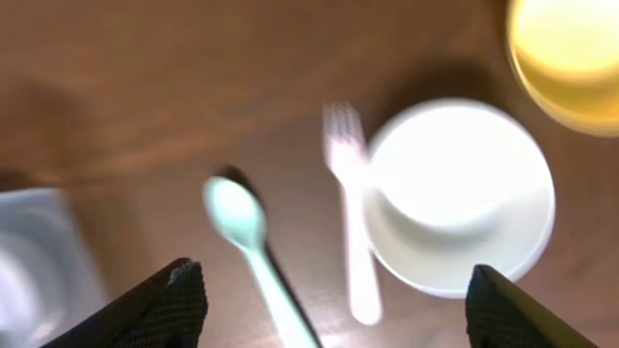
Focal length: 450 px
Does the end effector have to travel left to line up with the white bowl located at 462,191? No.
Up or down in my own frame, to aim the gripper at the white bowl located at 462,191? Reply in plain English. In the gripper frame, the vertical direction toward the white bowl located at 462,191 is down.
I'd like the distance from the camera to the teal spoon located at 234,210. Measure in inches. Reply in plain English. Its depth is about 12.8 inches.
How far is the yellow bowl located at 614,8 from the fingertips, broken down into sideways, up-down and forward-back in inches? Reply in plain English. Should be 7.6 inches to the right, 1.0 inches up and 9.5 inches forward.
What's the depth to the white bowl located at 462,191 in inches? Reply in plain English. 12.5 inches.
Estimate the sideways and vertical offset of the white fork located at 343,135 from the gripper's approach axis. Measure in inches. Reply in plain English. To center the white fork located at 343,135 on the tool axis, the gripper moves 0.3 inches to the right and 2.4 inches down.
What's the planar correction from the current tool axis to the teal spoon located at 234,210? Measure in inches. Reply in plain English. To line the gripper up with the teal spoon located at 234,210 in its own frame, it should move 2.8 inches to the left and 4.5 inches down.
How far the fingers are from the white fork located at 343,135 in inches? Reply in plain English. Something like 9.0 inches.
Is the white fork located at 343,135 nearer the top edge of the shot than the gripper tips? Yes.
